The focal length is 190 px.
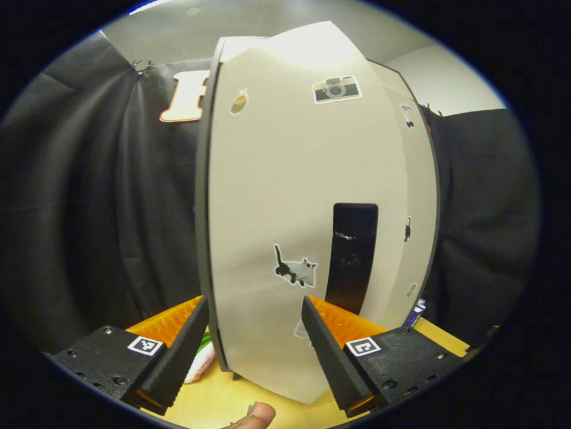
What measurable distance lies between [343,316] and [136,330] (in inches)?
4.94

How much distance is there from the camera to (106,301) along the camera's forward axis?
12.32 inches

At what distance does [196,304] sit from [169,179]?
0.60m

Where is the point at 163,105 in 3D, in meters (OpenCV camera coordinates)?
(-0.439, -0.482, 0.500)

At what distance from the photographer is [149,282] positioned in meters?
0.53

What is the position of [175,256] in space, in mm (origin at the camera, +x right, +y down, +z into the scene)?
(-402, 178, 600)

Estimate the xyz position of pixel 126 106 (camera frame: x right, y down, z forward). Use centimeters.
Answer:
(-60.0, -50.7, 43.1)

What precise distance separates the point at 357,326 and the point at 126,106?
933mm

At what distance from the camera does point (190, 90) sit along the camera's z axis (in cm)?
50.9

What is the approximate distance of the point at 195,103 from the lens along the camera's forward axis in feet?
1.73

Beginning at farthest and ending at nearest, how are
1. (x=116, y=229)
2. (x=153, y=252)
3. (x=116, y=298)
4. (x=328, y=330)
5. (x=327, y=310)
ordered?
(x=153, y=252), (x=116, y=229), (x=116, y=298), (x=327, y=310), (x=328, y=330)

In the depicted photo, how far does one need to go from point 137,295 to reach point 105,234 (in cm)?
29.2

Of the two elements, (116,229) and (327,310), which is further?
(116,229)

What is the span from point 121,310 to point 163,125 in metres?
0.77

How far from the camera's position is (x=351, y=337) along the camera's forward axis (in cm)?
7.9

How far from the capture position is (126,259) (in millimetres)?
472

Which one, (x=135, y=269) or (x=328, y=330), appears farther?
(x=135, y=269)

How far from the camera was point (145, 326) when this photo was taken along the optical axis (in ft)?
0.22

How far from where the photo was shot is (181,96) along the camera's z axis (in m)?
0.51

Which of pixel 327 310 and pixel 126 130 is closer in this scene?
pixel 327 310

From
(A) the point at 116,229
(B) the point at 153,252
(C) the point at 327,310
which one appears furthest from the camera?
(B) the point at 153,252

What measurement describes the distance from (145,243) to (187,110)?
57.5cm

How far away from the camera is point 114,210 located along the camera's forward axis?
1.472 feet
